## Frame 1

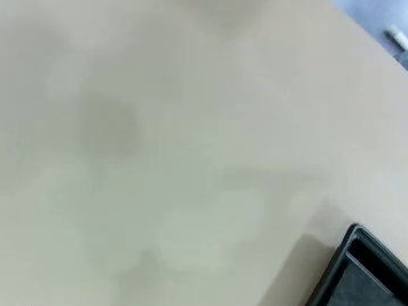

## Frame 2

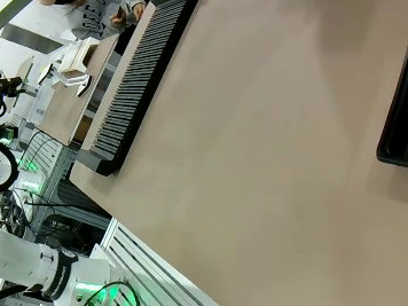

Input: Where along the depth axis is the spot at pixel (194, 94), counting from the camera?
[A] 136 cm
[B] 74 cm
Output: B
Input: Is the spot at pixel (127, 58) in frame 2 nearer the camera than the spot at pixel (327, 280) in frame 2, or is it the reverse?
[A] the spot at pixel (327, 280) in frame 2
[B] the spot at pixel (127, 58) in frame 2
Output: A
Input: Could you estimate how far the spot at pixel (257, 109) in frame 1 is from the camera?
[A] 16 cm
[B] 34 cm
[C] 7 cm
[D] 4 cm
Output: B
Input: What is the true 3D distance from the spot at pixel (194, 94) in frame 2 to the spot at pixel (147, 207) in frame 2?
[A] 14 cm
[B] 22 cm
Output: B
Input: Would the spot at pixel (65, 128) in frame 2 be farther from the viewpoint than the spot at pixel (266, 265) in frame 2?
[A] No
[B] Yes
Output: B
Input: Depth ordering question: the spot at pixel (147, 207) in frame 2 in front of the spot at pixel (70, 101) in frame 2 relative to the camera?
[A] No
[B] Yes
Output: B
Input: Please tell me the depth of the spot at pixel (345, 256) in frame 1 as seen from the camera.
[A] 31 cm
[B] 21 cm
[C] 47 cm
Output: A
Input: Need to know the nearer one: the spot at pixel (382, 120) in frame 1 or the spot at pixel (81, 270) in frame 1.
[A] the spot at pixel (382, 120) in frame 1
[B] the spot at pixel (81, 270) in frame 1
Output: B
